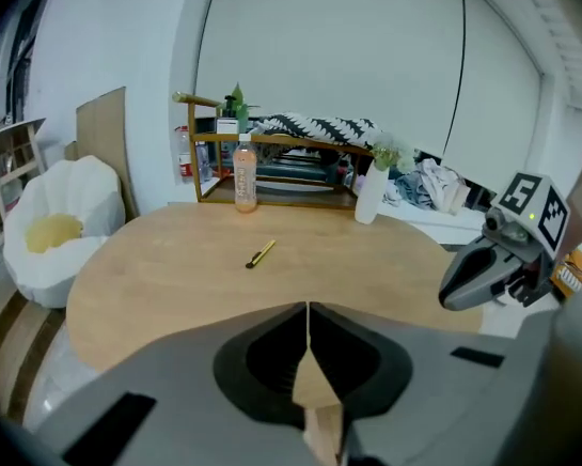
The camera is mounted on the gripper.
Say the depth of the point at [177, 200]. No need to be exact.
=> 88 centimetres.
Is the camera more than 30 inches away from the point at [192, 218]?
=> Nope.
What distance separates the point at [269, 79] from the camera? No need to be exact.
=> 69 centimetres.
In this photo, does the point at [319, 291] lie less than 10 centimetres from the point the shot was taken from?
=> Nope.
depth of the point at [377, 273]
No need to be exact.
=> 31 centimetres.
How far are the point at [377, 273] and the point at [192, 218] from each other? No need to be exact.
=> 51 centimetres.
